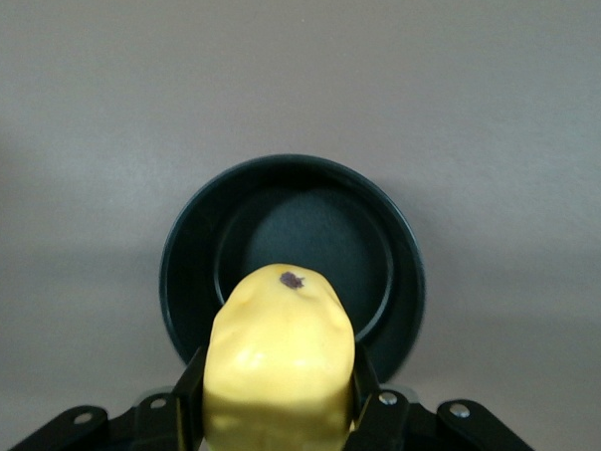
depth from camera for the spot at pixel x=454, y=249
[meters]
0.310

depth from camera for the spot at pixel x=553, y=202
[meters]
0.299

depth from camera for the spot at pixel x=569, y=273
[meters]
0.299

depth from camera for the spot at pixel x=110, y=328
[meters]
0.352

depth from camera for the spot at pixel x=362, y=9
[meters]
0.316

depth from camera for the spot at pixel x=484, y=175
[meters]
0.306

